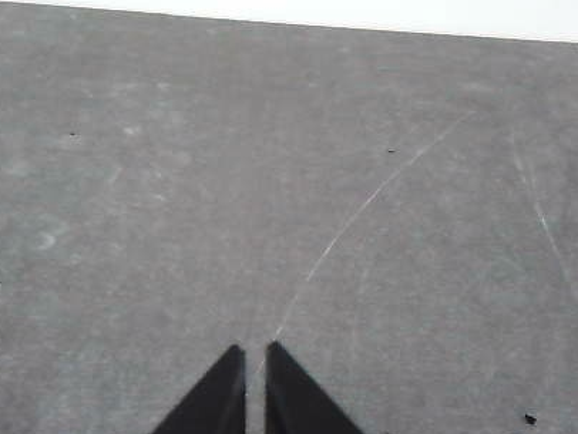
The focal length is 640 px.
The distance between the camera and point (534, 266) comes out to 0.372 meters.
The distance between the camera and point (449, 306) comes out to 0.333 meters.
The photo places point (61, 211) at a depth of 0.361 meters.
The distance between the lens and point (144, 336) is 0.288 meters.
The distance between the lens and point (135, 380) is 0.266 meters.
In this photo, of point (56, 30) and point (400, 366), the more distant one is point (56, 30).
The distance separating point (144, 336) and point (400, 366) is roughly 0.116 meters.
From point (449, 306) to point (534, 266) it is 0.071 meters.
